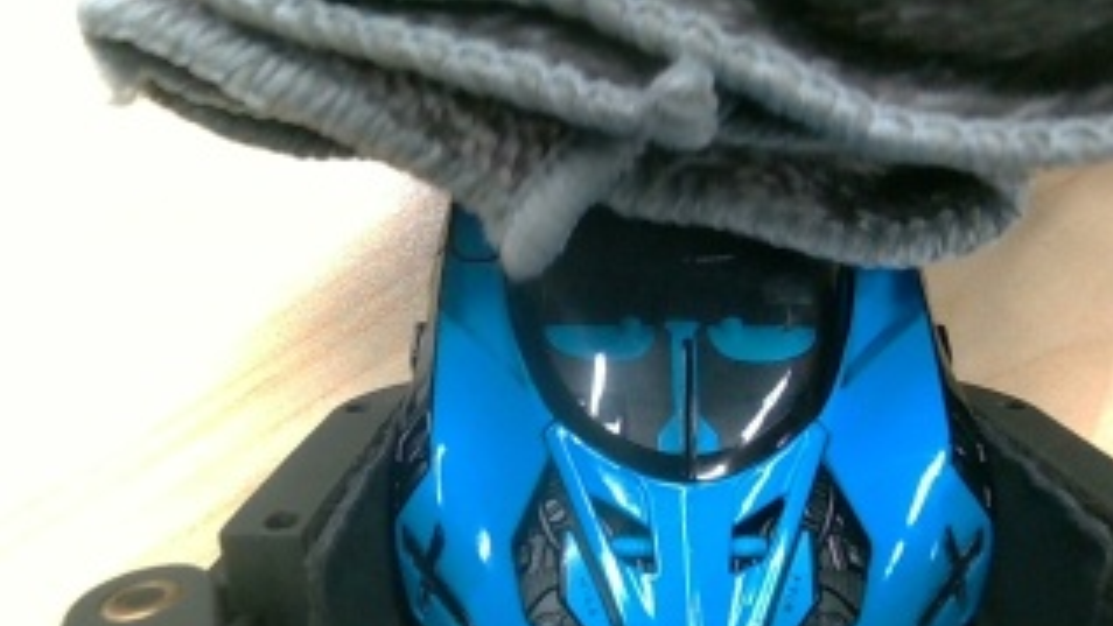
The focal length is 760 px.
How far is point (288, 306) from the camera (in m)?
0.126
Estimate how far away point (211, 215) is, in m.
0.136
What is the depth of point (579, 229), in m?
0.088
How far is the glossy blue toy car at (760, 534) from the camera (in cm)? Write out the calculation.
True size ~ 6.0 cm
Endpoints: (398, 464), (983, 577)
Apparent size = sqrt((983 - 398)**2 + (577 - 464)**2) = 596 px
Distance = focal length * true size / apparent size = 760 * 6.0 / 596 = 7.7 cm
